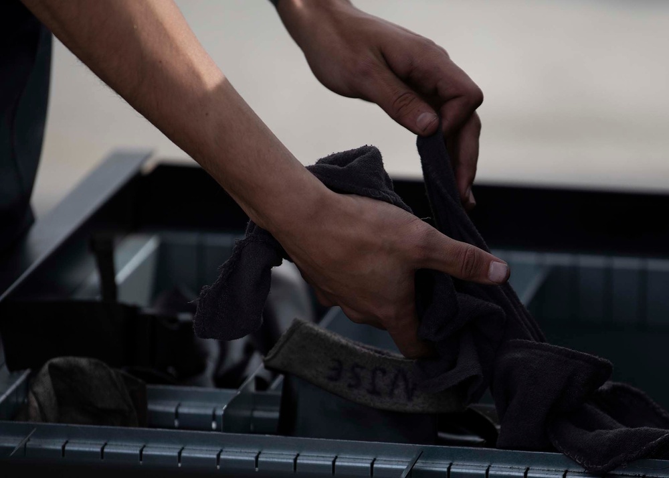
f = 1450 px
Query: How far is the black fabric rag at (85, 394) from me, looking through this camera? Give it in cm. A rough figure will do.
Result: 112 cm.
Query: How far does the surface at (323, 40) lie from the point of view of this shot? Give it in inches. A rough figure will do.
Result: 47 in.
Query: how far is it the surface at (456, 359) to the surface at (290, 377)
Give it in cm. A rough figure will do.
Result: 12 cm.
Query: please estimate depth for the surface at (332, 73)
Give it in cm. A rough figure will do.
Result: 120 cm.
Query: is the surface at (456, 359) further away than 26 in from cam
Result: Yes.
